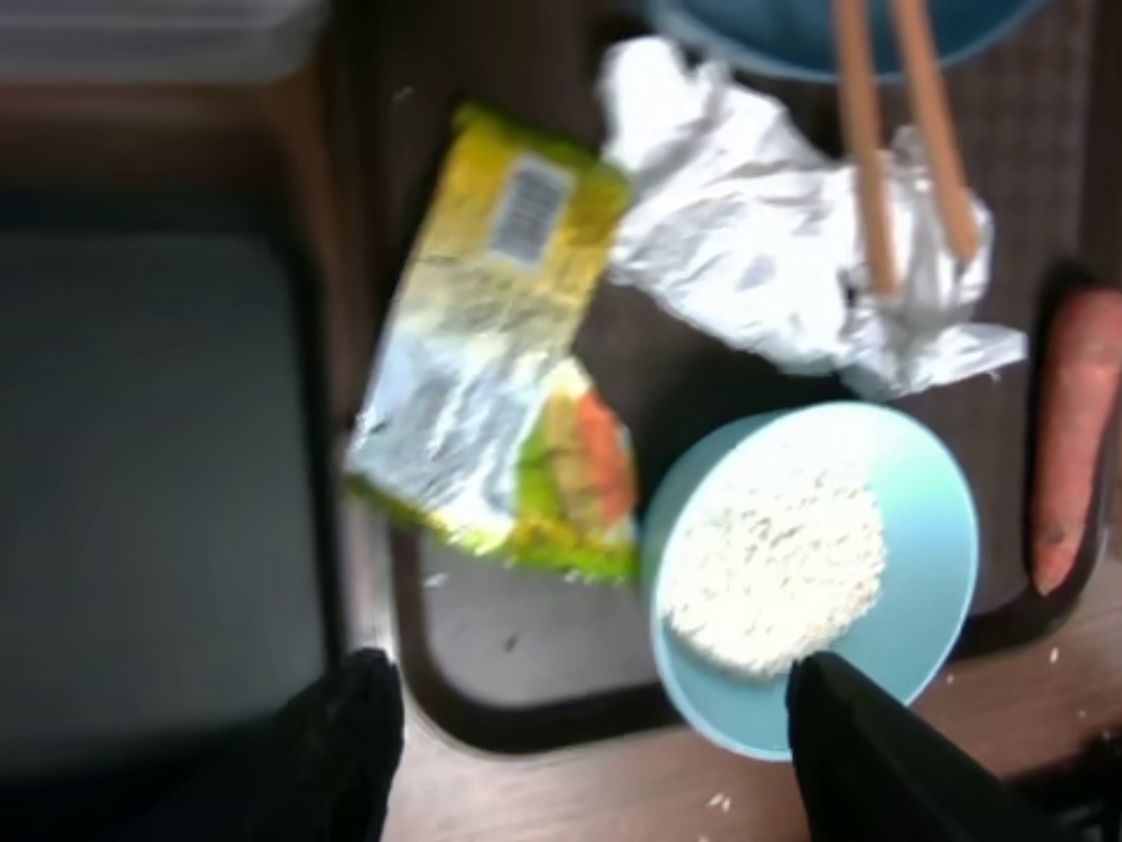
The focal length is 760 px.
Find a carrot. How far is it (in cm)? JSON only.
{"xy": [1088, 349], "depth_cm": 28.9}
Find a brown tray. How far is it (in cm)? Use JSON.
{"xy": [522, 644], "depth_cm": 26.3}
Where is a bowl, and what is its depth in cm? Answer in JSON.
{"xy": [896, 644], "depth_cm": 27.0}
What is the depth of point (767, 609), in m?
0.274
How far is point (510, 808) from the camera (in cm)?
27.6
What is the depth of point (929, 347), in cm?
24.3
